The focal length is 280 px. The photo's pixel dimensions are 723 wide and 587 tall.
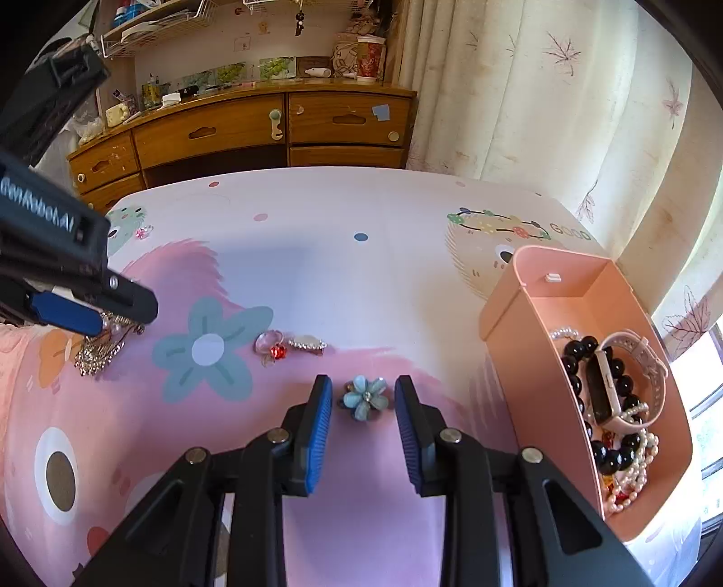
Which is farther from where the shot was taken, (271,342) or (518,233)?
(518,233)

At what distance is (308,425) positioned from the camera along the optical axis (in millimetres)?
80

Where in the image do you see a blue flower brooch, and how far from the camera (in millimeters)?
(365, 399), 124 millimeters

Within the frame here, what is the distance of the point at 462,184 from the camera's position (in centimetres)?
30.0

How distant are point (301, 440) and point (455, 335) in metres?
0.11

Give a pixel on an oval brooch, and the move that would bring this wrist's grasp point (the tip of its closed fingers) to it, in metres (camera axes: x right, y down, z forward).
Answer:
[307, 342], offset (-0.029, -0.020, 0.009)

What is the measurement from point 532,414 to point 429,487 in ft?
0.25

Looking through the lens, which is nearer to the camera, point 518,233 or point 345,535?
point 345,535

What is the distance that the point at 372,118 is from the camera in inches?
24.24

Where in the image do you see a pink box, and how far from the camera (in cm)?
[583, 316], 17.5 cm

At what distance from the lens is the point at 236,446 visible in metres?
0.11

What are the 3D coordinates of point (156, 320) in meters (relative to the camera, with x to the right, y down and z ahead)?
(-0.135, 0.006, 0.143)

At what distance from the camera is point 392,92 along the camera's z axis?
559 mm

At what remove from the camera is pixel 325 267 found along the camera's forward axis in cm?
18.4

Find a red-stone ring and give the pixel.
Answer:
(270, 345)

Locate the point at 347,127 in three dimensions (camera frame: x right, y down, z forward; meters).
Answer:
(-0.043, -0.500, 0.630)

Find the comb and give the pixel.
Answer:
[97,352]

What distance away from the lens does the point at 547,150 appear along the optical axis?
0.29 metres

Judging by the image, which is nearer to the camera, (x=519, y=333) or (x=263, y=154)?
(x=519, y=333)

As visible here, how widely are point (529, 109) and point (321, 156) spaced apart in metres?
0.58

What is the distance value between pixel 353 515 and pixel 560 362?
109 mm

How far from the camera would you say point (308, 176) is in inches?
10.76

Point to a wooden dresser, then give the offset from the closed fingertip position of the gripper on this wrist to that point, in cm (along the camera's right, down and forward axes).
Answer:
(270, 131), offset (-25.0, -52.2, 47.4)
